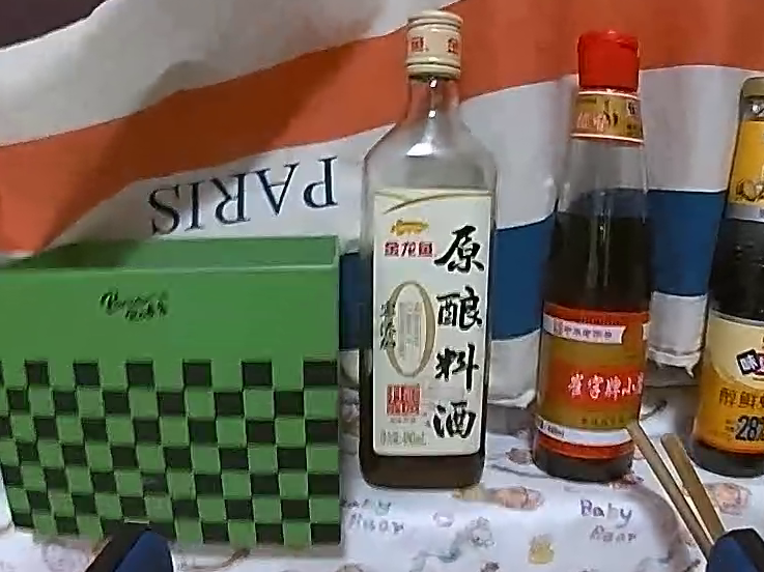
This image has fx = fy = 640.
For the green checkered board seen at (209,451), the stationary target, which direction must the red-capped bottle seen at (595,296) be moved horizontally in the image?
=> left
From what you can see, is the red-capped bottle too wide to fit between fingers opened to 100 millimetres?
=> No.
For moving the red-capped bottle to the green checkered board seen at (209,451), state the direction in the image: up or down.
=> down
